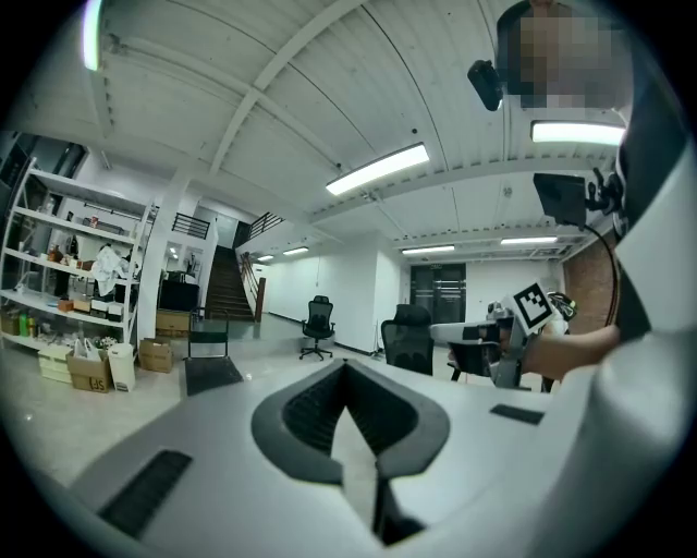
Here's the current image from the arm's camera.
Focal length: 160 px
Question: Depth reading at the surface at [381, 247]? [metres]
Answer: 3.98 m

Question: How far is the surface at [452, 307] from the surface at [333, 186]? [metres]
Answer: 5.08 m

Question: At what distance from the camera does the surface at [243, 222] appear? [metres]
Answer: 8.99 m

Question: is the surface at [333, 186] behind the surface at [452, 307] depth-wise
(yes/no)
Answer: no

Question: Which is closer to the camera if you compare the surface at [487, 269] and the surface at [416, 156]?
Answer: the surface at [416, 156]

Question: Estimate how far the surface at [243, 222] lies from the surface at [457, 261] in the physical scene. [metres]
Answer: 11.25 m

Question: In the actual world, the surface at [416, 156] is how far from the surface at [381, 247]? [metres]
Answer: 2.76 m

